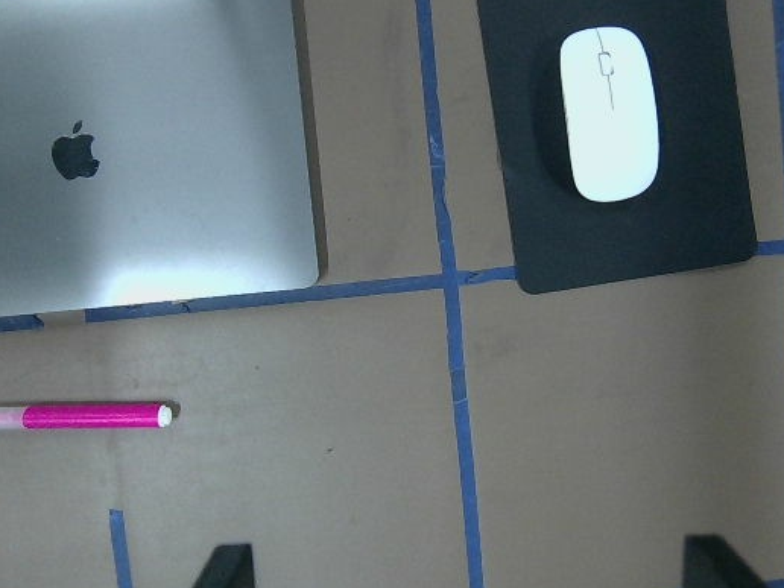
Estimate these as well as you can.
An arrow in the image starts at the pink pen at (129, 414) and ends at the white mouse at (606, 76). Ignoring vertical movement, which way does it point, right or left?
Right

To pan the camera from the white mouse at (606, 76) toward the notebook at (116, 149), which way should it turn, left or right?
Left

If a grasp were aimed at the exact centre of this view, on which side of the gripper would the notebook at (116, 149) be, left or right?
Left

